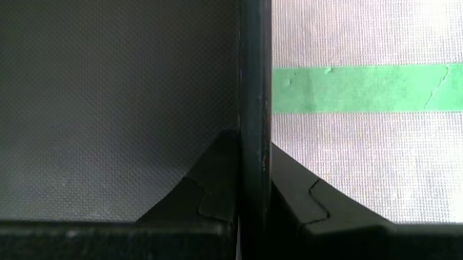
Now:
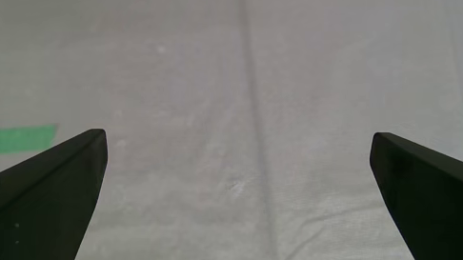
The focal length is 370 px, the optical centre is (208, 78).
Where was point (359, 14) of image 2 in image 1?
out of view
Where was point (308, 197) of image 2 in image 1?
out of view
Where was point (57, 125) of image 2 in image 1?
out of view
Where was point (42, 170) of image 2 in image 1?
on the gripper
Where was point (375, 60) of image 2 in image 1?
out of view
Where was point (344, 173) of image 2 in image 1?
out of view
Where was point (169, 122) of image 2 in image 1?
out of view
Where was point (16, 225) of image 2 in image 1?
on the gripper
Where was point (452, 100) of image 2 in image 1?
out of view
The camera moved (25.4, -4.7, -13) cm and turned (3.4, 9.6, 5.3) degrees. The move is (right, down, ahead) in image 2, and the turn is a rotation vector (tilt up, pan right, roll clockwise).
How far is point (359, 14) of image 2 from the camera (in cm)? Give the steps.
In image 1: out of view, so can't triangulate
Depth ≈ 30.8 cm
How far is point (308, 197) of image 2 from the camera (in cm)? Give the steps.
In image 1: out of view, so can't triangulate
Depth ≈ 28.6 cm
